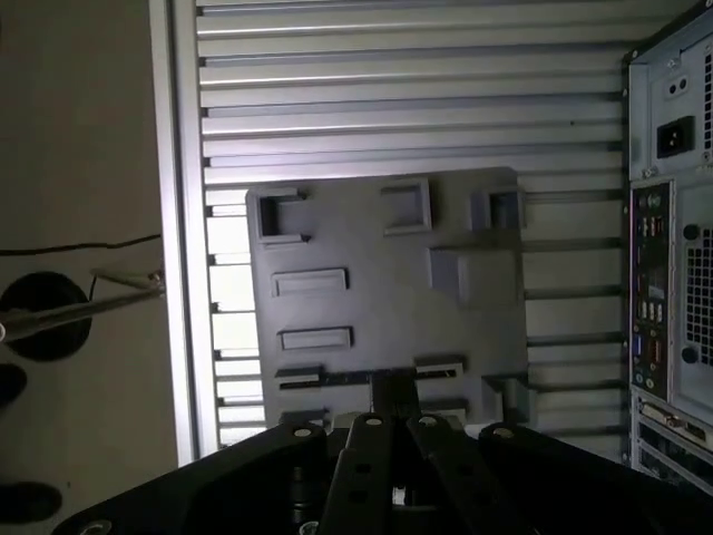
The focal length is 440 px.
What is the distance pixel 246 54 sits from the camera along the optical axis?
350 millimetres

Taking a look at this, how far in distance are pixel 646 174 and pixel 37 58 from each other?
4.543 feet

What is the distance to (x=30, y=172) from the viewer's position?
1131 mm

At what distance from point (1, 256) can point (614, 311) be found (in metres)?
1.390

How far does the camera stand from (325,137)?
35.3cm

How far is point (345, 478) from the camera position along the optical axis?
8.6cm

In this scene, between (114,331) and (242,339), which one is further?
(114,331)

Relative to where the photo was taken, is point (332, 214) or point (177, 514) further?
point (332, 214)

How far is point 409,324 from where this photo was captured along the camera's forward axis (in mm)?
353

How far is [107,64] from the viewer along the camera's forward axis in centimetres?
111.0

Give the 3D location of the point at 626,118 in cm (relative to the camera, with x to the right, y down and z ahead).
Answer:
(21.6, -12.3, 34.9)

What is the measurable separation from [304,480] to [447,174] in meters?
0.286

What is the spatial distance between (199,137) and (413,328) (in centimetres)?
23.1

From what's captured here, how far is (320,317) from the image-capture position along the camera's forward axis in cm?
35.2

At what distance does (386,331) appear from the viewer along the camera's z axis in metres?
0.353

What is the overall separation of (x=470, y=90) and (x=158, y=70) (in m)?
0.250

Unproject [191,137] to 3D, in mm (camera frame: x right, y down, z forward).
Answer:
(-134, -109, 354)

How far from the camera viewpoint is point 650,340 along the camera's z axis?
1.070 ft

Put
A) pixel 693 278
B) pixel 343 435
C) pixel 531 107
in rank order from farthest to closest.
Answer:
pixel 531 107, pixel 693 278, pixel 343 435

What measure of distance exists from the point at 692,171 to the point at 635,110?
0.085 metres

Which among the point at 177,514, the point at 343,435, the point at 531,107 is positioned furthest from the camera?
the point at 531,107

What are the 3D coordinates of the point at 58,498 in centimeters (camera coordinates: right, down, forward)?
(-79.4, 60.2, 115.8)

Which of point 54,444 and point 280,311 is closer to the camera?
point 280,311
